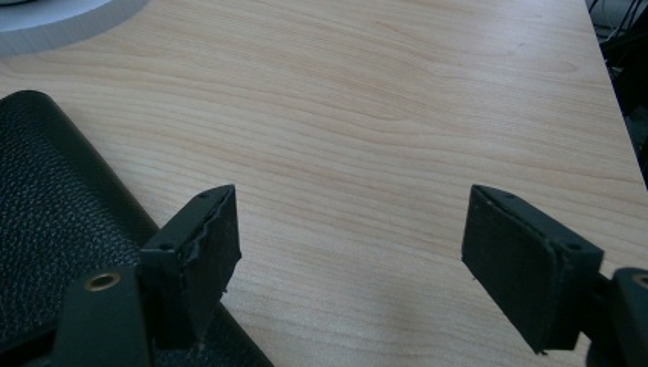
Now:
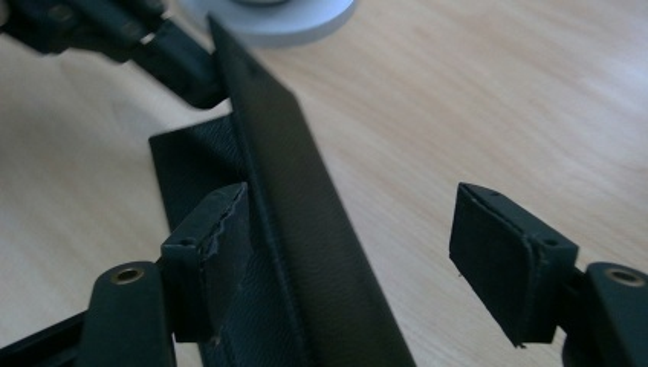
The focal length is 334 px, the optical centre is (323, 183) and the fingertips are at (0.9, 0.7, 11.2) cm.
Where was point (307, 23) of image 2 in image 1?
[79, 11]
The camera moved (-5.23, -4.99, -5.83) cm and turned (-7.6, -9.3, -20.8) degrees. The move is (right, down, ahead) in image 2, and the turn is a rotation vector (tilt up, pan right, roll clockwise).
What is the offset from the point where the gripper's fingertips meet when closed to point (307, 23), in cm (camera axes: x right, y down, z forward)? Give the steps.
Match in image 1: (79, 11)
Lens distortion: small
With the camera's turn undone = (79, 11) rotated by (7.6, 9.3, 20.8) degrees = (217, -100)
Disparity in y = -100 - 23 = -123 px
Pixels from centre = -100 - 183 = -283 px
Depth = (focal length * move down - pixels from centre * move ahead) / disparity = (334 * (-4.99) - (-283) * (-5.83)) / (-123) = (-1666.66 - 1649.89) / (-123) = -3316.55 / (-123) = 27.0 cm
Right of the camera = (x - centre x) * depth / focal length = (307 - 323) * 27.0 / 334 = -1.3 cm
Down from the camera = (y - centre y) * depth / focal length = (23 - 183) * 27.0 / 334 = -12.9 cm
Offset = (right, down, depth) - fingertips = (-1.3, -12.9, 27.0) - (0.9, 0.7, 11.2) = (-2.2, -13.6, 15.8) cm
Is that point where the fingertips would close? no
